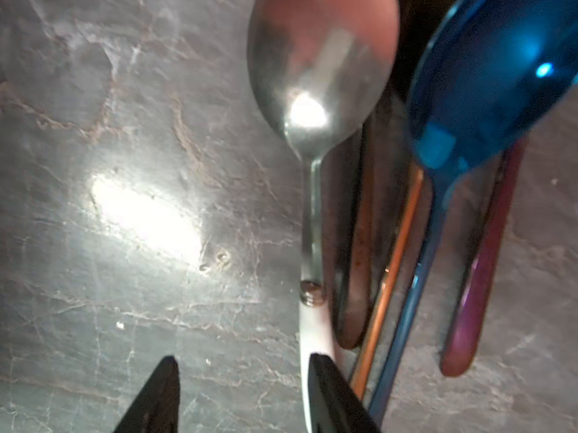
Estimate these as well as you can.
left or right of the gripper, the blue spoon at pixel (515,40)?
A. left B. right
B
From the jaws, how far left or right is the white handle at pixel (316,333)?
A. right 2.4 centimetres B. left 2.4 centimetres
A
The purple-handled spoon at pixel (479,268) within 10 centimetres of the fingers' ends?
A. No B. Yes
B
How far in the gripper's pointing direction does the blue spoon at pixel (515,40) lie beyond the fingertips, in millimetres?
10 millimetres.
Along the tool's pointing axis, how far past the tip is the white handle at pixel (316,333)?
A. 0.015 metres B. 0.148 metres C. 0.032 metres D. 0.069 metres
A
